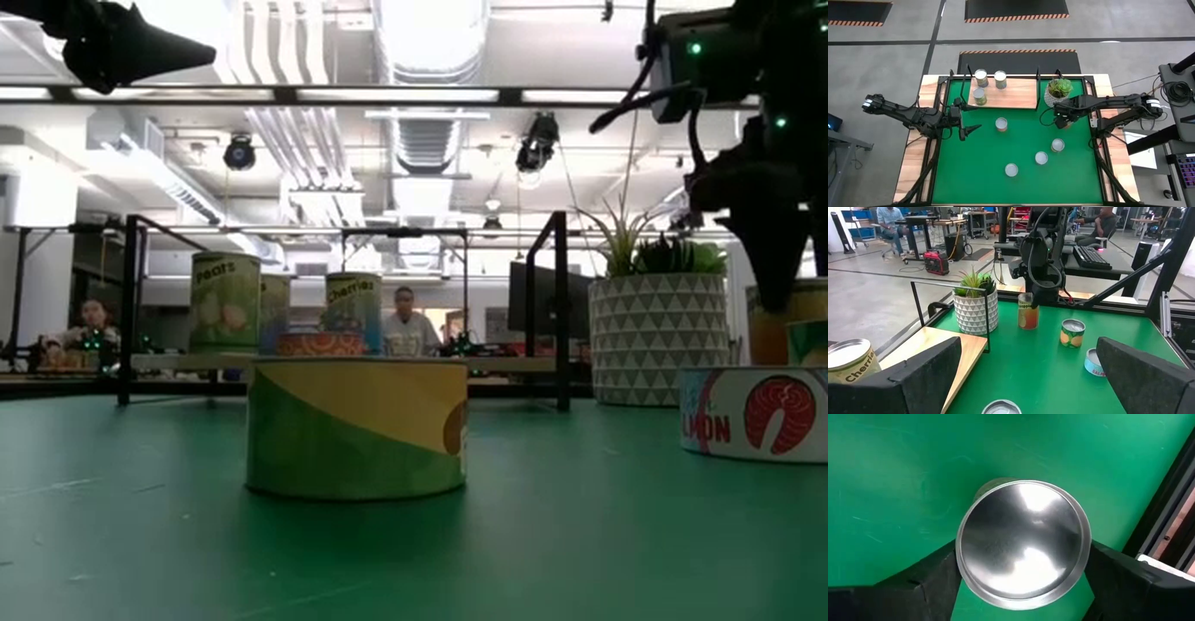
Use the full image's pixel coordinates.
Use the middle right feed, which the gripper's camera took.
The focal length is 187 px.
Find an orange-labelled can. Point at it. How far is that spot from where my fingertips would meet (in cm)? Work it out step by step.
Where the fingertips would meet: pixel (1030, 344), depth ~ 11.0 cm
Orange-labelled can: pixel (1027, 317), depth ~ 58.8 cm
Forward = object depth - fingertip depth = 58.8 - 11.0 = 47.8 cm
Right of the fingertips ~ 3.6 cm
Down from the fingertips ~ -0.2 cm
Distance = sqrt(forward**2 + right**2 + down**2) = sqrt(47.8**2 + 3.6**2 + (-0.2)**2) = 47.9 cm
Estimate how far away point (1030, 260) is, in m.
0.416
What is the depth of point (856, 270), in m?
3.786
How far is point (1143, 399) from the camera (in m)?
0.074
